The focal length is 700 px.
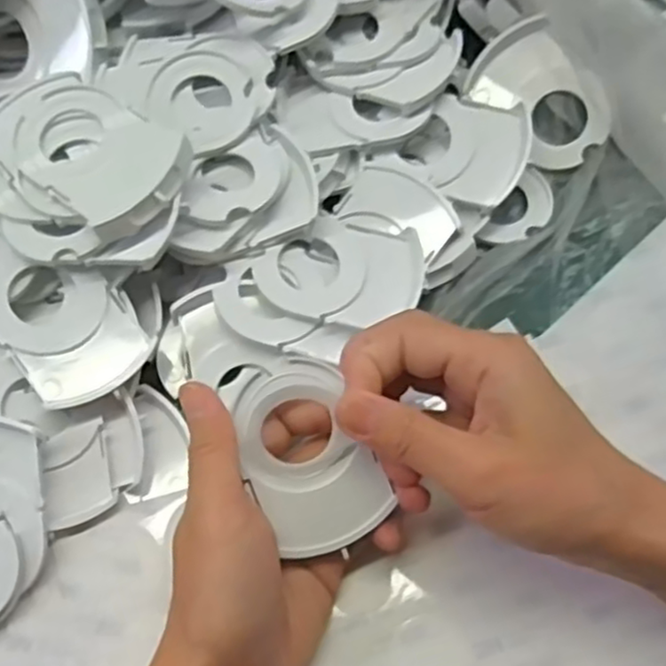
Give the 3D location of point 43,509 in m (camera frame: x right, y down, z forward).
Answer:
(-0.124, 0.075, 0.289)

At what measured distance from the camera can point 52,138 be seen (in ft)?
1.09

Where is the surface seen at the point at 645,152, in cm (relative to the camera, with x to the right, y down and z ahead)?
(15.3, -8.5, 37.4)

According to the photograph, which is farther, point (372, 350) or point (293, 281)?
point (293, 281)

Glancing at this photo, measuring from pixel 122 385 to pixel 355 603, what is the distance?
140 millimetres

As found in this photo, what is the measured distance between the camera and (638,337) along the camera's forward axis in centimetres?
33.9

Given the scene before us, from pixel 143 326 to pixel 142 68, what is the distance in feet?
0.41

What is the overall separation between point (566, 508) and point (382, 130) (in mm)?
224

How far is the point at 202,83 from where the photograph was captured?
0.37 m

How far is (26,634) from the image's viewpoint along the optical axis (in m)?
0.28

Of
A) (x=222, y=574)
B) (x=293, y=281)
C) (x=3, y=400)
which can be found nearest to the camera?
(x=222, y=574)

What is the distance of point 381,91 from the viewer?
1.275 ft

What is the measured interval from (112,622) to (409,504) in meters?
0.14

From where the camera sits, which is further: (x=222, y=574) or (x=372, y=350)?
(x=372, y=350)

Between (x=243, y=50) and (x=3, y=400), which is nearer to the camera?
(x=3, y=400)

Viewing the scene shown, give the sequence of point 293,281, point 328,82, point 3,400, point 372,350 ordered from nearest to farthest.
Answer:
point 372,350 → point 3,400 → point 293,281 → point 328,82

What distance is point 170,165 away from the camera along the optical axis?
320 mm

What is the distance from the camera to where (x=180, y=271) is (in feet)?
1.17

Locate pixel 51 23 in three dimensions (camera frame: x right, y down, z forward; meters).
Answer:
(-0.137, -0.146, 0.369)

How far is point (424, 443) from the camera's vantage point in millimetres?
249

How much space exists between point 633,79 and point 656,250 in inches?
3.32

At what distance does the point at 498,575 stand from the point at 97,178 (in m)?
0.24

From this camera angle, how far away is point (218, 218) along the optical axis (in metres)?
0.34
